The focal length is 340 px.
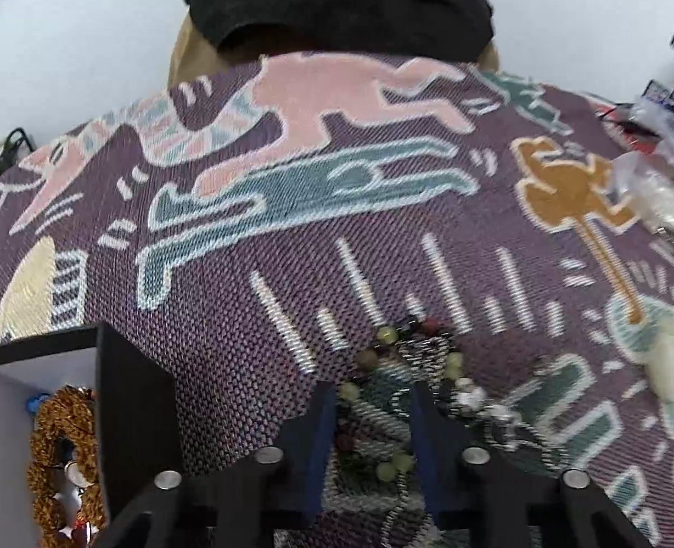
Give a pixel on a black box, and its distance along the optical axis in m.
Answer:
(107,362), 0.085 m

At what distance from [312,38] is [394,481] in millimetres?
511

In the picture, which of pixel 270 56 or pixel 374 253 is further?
pixel 270 56

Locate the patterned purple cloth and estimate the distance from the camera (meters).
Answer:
(312, 250), 0.179 meters

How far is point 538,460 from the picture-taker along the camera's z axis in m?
0.117

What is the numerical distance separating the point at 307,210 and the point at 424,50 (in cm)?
37.0

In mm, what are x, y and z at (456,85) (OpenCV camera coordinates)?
(117, -196, 293)

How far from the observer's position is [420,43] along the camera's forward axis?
38.9 cm

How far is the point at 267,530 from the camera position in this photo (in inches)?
2.15

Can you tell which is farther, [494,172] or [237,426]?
[494,172]

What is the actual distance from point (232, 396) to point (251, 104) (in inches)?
9.13

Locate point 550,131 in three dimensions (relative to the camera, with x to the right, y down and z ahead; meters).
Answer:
(0.215, -0.155, 0.278)

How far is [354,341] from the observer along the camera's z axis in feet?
0.494

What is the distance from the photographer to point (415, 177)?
0.705 feet

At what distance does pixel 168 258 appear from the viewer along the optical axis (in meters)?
0.176

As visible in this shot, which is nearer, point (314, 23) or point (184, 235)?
point (184, 235)

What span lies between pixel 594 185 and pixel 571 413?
8.63 inches

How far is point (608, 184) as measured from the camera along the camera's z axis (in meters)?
0.232

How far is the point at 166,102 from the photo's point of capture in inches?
9.81
